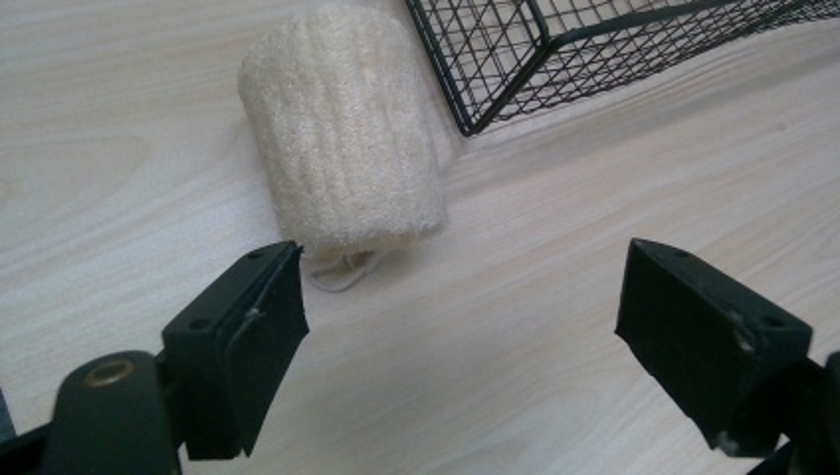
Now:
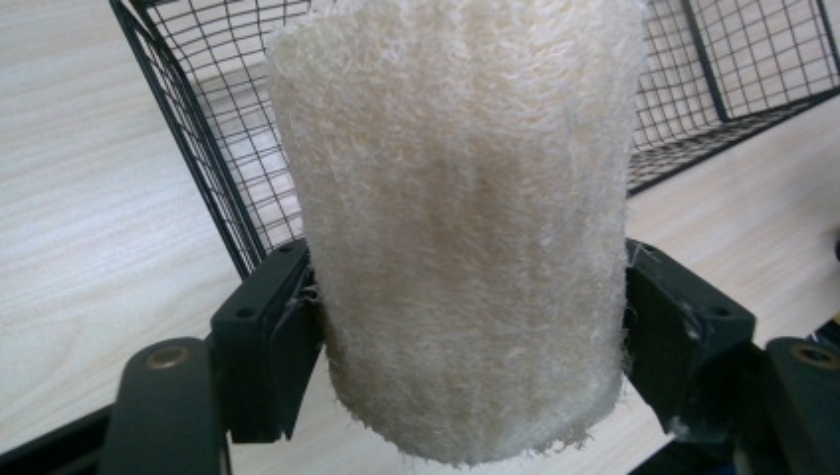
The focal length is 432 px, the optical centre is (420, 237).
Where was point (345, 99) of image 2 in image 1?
moved
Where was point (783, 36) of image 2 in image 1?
out of view
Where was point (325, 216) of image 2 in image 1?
moved
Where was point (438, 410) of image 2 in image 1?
moved
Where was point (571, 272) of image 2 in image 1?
moved
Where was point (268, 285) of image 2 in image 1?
on the gripper
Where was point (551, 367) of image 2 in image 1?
moved
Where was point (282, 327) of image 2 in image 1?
on the gripper
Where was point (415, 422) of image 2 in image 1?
moved
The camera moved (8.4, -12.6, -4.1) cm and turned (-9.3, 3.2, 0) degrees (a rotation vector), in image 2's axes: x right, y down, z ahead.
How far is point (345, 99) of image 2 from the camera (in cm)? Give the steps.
In image 1: it moved, so can't triangulate
Depth ≈ 4.8 cm
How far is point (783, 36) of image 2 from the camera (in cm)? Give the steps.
In image 1: out of view, so can't triangulate
Depth ≈ 36.6 cm
